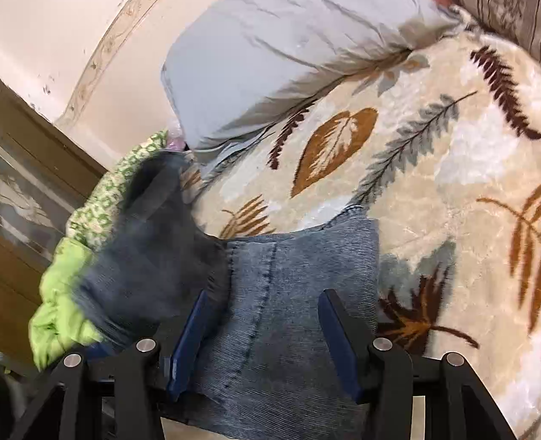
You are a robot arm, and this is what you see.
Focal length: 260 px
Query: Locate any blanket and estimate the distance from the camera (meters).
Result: (x=446, y=155), 0.23 m
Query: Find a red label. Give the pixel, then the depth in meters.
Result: I can't tell, because I don't see any red label.
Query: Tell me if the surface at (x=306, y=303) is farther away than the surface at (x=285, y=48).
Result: no
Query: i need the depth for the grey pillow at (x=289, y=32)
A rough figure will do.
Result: 0.40 m
